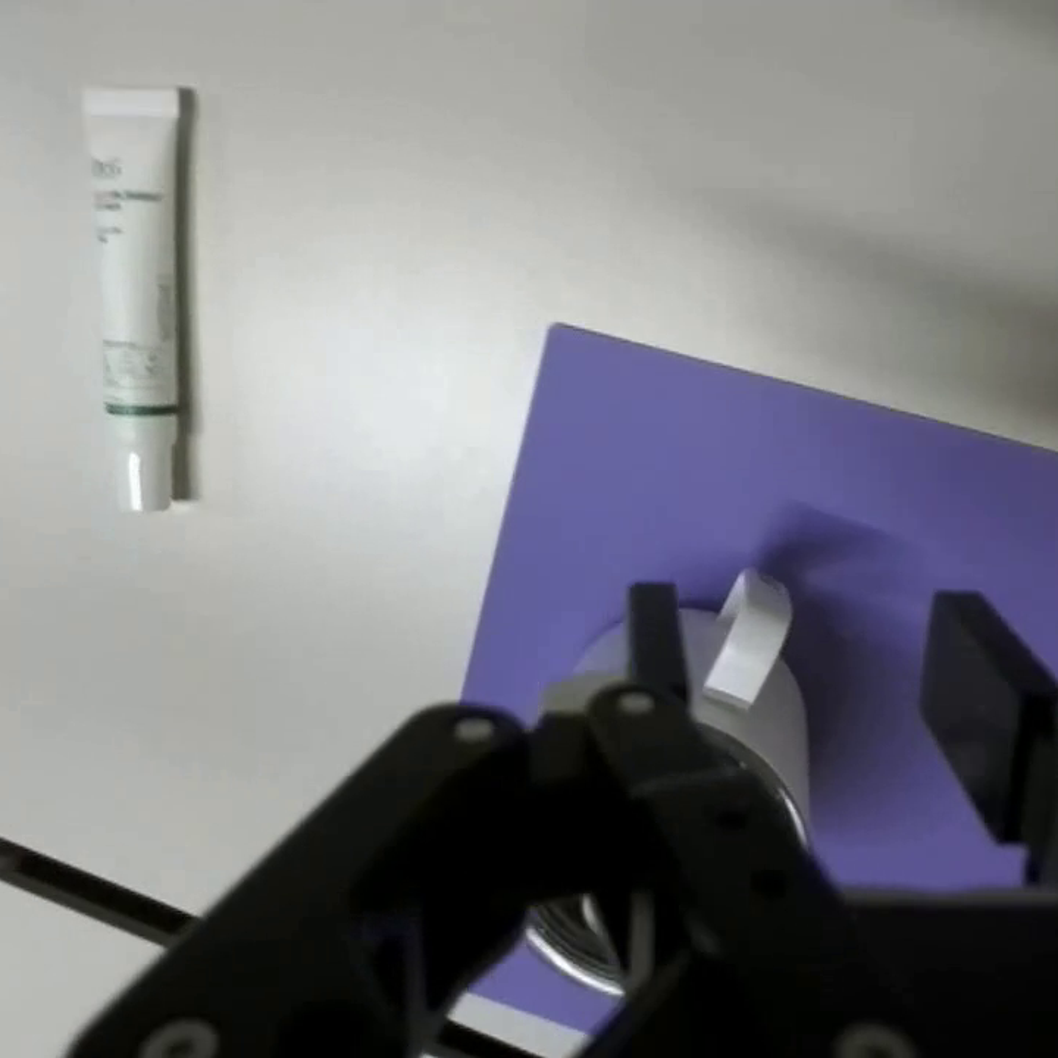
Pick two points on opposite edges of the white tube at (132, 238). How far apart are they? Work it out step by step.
True span ≈ 13.9 cm
Edge pixels: (132, 90), (132, 510)
Apparent span = 510 - 90 = 420 px
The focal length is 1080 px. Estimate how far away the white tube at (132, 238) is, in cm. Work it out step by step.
Depth = focal length × true span / apparent span = 1080 × 13.9 / 420 = 35.7 cm
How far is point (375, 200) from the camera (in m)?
0.352
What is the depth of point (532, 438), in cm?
36.4
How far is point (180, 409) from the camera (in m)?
0.383
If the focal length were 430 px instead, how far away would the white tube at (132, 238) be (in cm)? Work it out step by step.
Depth = focal length × true span / apparent span = 430 × 13.9 / 420 = 14.2 cm
